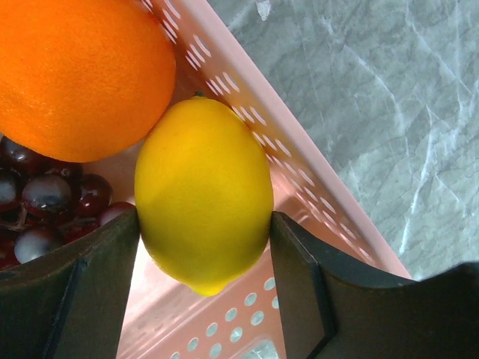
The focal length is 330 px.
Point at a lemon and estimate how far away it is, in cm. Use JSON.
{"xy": [204, 198], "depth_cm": 12.5}
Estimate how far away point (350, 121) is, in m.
0.191
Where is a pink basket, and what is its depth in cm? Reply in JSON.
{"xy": [182, 325], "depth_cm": 20.8}
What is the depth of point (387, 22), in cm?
17.9
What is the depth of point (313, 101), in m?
0.186
